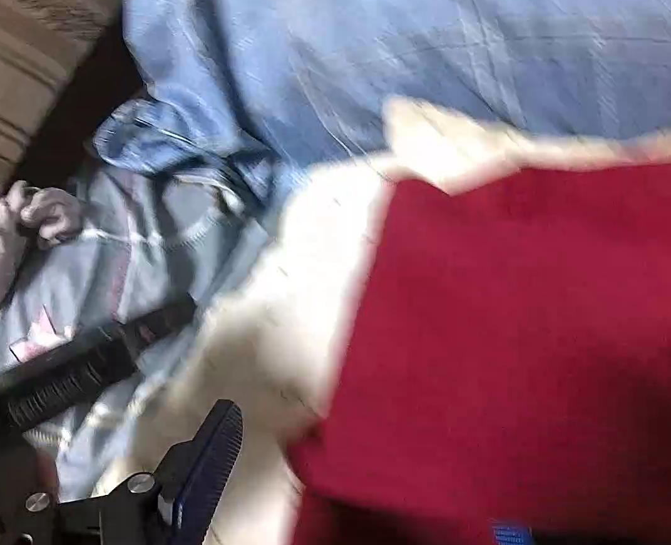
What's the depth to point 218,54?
35.2 cm.
